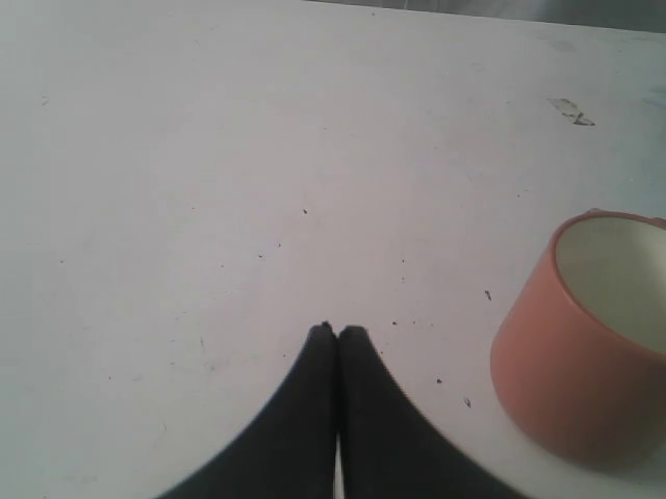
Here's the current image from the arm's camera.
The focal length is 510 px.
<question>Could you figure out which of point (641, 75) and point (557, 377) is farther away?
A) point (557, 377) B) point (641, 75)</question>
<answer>B) point (641, 75)</answer>
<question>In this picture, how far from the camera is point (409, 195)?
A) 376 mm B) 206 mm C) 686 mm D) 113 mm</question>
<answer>A) 376 mm</answer>
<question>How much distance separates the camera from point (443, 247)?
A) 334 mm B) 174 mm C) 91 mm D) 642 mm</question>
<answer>A) 334 mm</answer>
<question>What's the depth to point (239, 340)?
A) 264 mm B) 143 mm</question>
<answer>A) 264 mm</answer>
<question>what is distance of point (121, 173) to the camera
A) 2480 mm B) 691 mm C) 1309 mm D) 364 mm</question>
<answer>D) 364 mm</answer>
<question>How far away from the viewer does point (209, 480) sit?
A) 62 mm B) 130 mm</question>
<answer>A) 62 mm</answer>
